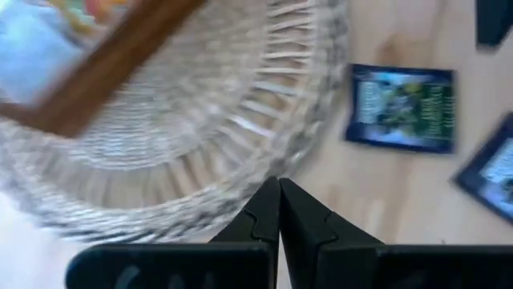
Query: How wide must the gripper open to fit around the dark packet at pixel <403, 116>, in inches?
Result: Around 2.8 inches.
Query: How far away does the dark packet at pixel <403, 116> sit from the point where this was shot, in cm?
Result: Around 18.8 centimeters.
